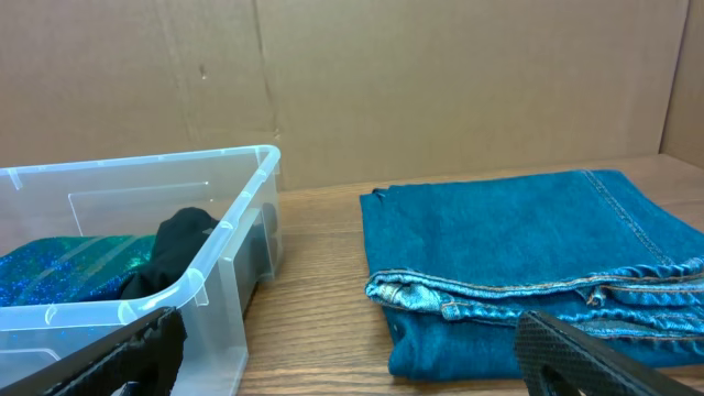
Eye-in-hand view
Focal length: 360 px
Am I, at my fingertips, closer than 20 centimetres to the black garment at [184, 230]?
no
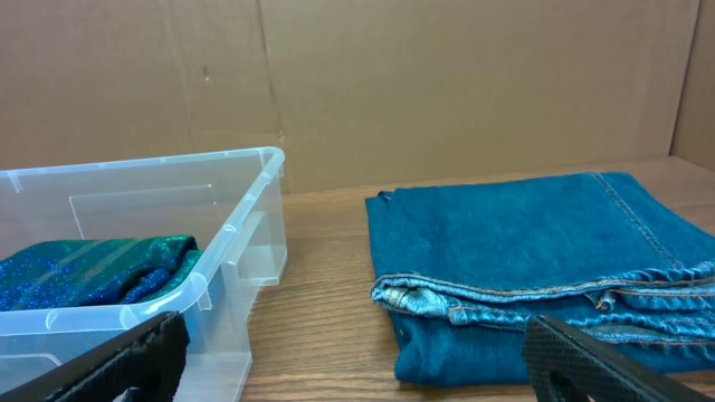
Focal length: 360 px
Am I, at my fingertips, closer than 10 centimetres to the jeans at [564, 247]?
no
